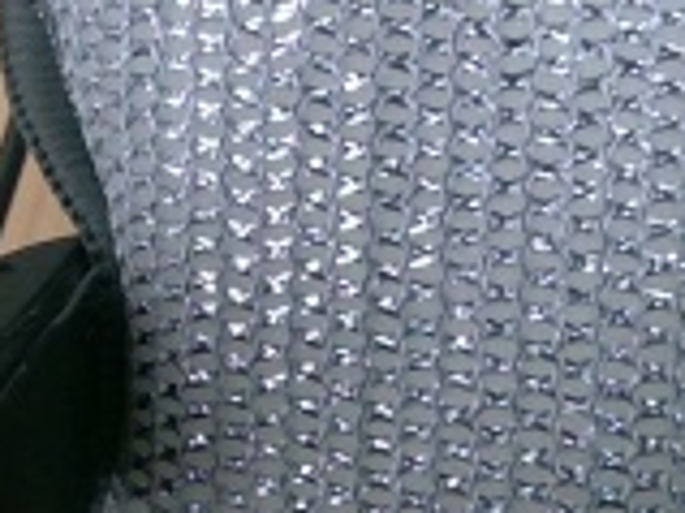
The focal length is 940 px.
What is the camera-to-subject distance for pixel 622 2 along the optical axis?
79 mm

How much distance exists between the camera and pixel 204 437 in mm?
85

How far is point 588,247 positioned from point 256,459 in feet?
0.114

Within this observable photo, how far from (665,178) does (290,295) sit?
34mm

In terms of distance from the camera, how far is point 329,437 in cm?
8.3

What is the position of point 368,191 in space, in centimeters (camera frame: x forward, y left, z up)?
(8.1, -0.2, 0.6)

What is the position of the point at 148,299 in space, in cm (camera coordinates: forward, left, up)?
(8.5, 1.8, -0.4)

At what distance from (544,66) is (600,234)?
0.015 m

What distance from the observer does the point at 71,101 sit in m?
0.086

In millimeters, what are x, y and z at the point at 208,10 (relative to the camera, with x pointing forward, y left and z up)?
(81, 12, 21)

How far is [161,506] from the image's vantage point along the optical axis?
8.7cm

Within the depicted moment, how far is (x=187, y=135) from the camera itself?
8.2cm

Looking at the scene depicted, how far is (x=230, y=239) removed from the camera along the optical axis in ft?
0.271

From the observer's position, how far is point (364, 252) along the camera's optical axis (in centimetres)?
8.1

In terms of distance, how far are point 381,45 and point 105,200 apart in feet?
0.095

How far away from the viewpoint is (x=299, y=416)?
0.273 ft
